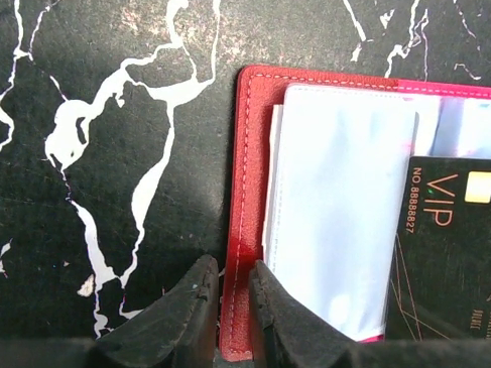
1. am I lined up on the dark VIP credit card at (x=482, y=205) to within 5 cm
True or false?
false
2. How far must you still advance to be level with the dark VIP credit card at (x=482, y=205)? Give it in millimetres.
About 20 mm, forward only.
